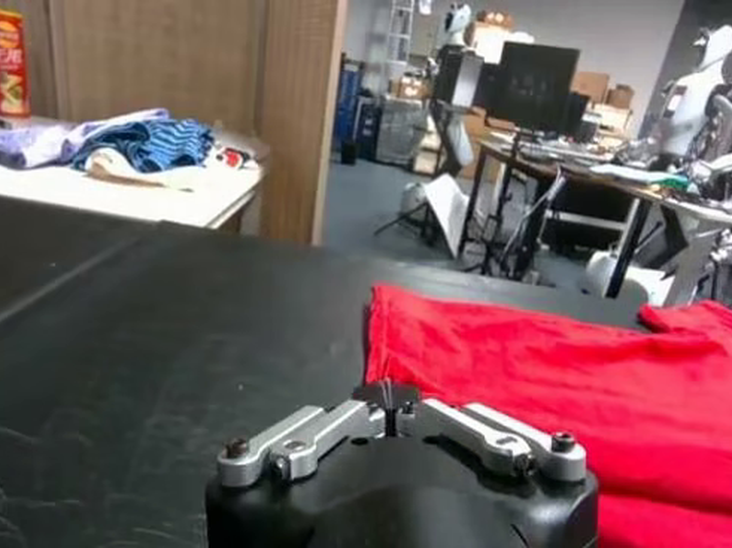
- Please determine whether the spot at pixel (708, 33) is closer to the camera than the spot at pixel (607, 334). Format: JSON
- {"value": false}
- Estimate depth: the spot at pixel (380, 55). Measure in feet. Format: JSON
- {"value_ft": 22.1}
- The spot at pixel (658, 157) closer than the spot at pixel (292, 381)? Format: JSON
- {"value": false}
